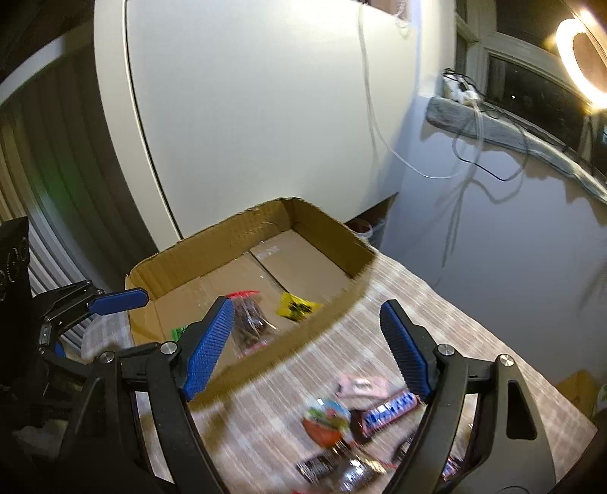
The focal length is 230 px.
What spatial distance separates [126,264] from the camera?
382mm

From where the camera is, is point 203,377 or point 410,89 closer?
point 203,377

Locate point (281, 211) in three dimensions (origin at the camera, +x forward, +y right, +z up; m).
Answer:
(0.338, -0.034, 0.042)

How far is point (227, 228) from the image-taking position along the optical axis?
0.30 m

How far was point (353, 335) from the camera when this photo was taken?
0.773 ft

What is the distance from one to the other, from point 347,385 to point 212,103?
1.167 ft

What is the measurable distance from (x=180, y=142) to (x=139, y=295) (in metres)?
0.19

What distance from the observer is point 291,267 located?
0.30m

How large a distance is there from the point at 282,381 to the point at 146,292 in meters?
0.15

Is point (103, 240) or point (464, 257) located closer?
point (103, 240)

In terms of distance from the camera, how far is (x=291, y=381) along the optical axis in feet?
0.65

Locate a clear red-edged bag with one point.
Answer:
(250,323)

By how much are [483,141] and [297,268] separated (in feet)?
1.72

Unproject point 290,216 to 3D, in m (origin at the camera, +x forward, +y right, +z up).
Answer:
(0.348, -0.021, 0.036)

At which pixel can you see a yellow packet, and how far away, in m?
(297, 307), 0.246 m

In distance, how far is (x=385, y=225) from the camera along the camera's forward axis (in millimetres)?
810

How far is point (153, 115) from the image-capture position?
8.01 inches

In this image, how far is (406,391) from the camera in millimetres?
166

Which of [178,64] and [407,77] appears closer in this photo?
[178,64]
